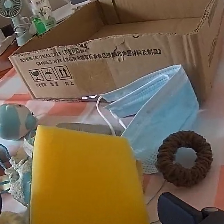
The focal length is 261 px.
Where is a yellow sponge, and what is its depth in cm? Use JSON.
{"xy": [89, 200], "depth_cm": 12.5}
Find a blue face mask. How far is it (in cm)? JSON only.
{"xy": [158, 100], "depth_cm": 21.0}
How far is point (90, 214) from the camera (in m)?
0.120
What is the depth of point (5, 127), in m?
0.298
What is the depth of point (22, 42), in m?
0.883
